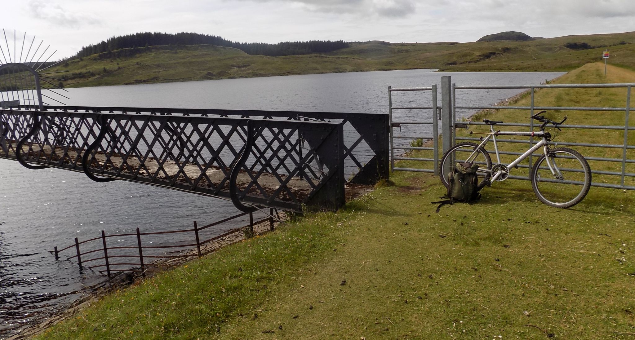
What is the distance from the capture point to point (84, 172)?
14031 mm

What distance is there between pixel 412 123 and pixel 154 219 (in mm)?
12725

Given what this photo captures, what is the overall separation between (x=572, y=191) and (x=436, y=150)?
10.1 feet

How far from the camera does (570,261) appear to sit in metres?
5.86

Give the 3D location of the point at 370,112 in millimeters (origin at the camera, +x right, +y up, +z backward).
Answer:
(4908, 5414, -42250)

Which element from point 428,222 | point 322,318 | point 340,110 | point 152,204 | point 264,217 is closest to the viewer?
point 322,318

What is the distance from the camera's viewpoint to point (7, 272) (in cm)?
1602

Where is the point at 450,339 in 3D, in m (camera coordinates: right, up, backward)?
(1.31, -1.67, -4.46)

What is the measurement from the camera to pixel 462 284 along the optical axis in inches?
216

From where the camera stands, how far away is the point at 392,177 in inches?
460

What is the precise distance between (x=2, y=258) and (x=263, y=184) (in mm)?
12677

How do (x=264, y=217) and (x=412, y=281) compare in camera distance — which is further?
(x=264, y=217)

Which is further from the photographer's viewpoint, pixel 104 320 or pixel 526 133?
pixel 526 133

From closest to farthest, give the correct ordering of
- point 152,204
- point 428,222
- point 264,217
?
point 428,222
point 264,217
point 152,204

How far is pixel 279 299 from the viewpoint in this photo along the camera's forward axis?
5605 millimetres

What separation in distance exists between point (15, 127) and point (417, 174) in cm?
1628

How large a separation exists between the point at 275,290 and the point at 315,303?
679 mm

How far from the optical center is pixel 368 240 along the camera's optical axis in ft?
23.4

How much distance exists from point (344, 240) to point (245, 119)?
11.5 feet

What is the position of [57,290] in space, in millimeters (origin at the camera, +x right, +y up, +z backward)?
(-8044, -3736, -14016)

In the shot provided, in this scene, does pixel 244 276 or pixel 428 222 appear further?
pixel 428 222

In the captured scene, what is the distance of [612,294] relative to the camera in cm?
499

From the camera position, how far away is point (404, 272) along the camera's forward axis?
5.93 meters
